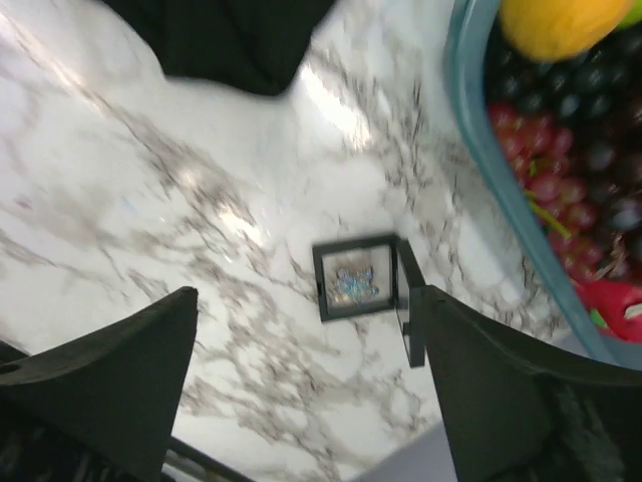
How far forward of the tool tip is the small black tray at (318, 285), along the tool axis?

0.098 m.

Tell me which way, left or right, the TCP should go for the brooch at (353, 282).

Right.

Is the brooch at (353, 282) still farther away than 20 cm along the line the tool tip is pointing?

No.

